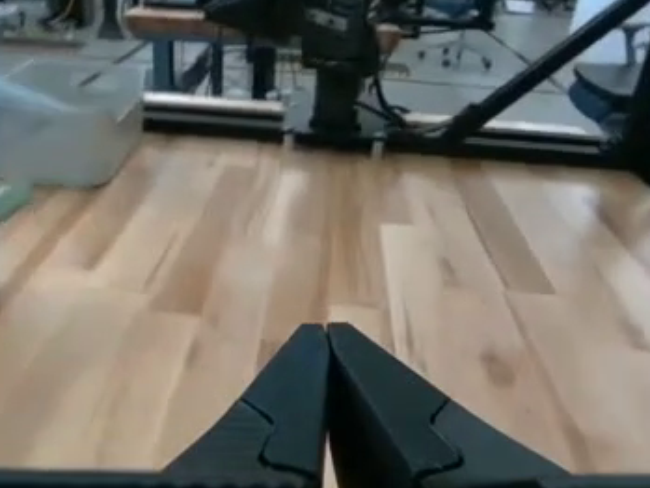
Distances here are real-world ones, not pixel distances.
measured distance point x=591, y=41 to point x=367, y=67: 24.6 centimeters.
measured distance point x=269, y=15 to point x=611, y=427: 42.0 centimeters.
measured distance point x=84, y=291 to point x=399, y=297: 23.2 centimeters.
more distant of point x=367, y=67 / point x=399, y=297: Point x=367, y=67.
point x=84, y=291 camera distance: 42.4 centimeters.
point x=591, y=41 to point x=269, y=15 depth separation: 14.8 centimeters.
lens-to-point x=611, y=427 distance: 35.5 centimeters.
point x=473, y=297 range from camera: 46.6 centimeters.
